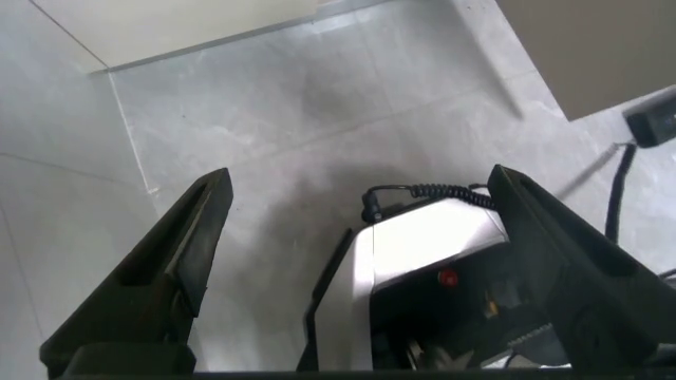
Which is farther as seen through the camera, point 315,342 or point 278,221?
point 278,221

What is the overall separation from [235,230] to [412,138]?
0.45 metres

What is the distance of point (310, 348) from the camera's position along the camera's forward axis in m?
0.53

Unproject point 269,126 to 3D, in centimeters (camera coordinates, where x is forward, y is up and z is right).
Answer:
(76.5, 14.7, -13.8)

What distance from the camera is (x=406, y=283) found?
52.7 cm

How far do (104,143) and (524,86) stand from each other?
3.040 feet

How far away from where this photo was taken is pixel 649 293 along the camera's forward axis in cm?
7.8

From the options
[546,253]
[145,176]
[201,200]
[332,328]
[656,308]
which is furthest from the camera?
[145,176]

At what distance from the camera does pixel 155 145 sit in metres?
0.73

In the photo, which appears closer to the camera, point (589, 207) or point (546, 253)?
point (546, 253)

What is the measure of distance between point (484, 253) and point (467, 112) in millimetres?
416

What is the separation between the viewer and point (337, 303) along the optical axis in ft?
1.69

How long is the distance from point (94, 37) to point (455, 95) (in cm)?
72.3

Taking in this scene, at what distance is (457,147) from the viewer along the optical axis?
32.41 inches

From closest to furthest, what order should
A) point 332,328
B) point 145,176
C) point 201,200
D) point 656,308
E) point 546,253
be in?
1. point 656,308
2. point 546,253
3. point 201,200
4. point 332,328
5. point 145,176

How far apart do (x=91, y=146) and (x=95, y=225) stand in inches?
5.70

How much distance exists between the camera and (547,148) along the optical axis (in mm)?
858

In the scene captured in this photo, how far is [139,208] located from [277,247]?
27.1 centimetres

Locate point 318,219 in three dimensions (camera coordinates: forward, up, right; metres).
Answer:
(0.759, -0.055, -0.032)

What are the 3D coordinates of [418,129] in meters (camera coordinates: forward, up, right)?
(0.813, 0.149, 0.199)

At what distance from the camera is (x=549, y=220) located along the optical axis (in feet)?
0.33

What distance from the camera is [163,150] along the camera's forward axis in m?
0.73

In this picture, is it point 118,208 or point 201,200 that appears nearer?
point 201,200
